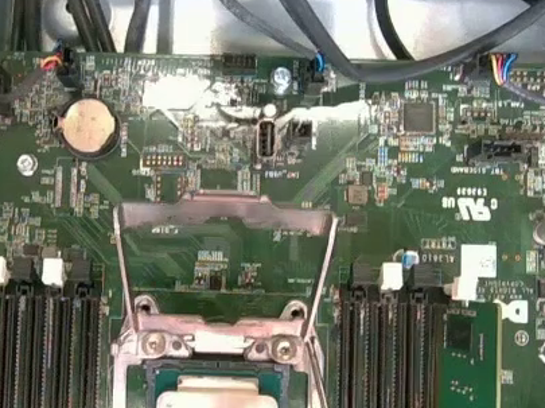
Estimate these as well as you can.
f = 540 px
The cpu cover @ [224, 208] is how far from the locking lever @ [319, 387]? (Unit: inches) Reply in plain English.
The straight-line distance between the locking lever @ [319, 387] and the cpu cover @ [224, 208] is 2.9 in.
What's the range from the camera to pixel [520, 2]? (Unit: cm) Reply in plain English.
The distance from the camera to pixel [520, 2] is 23.5 cm.
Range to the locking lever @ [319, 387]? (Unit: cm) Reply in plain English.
Looking through the camera, the locking lever @ [319, 387] is about 19.0 cm away.
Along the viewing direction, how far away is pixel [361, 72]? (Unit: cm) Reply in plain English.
Looking through the camera, pixel [361, 72] is about 19.4 cm away.
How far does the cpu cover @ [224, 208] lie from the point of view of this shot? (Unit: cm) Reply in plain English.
In this image, the depth of the cpu cover @ [224, 208] is roughly 19.7 cm.
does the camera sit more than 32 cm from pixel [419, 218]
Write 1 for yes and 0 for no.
0
